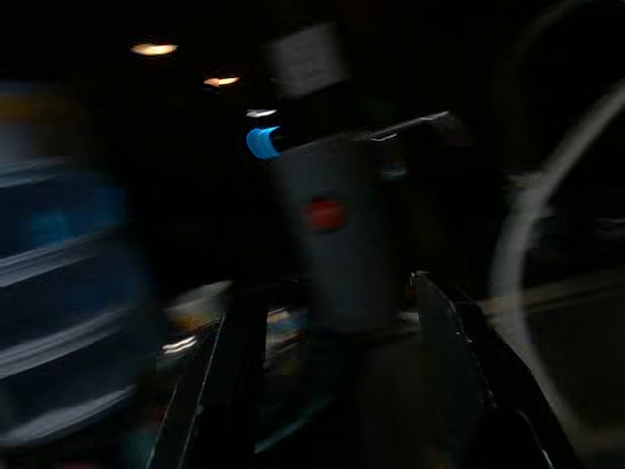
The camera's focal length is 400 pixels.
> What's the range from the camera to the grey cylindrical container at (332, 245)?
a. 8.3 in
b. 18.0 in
b.
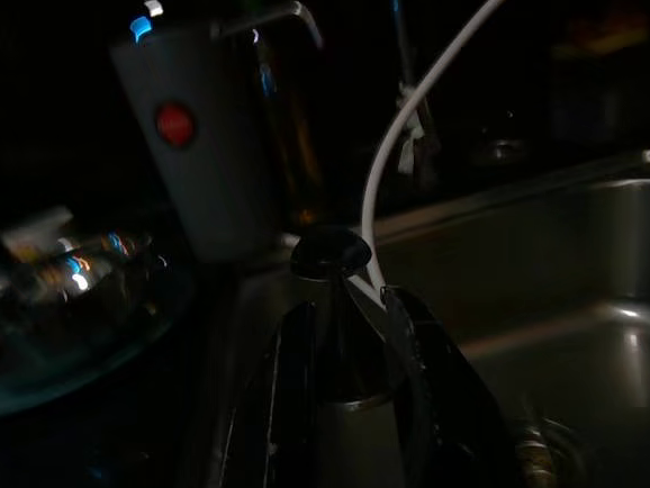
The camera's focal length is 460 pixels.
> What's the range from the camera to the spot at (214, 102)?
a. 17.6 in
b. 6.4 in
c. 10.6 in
a.
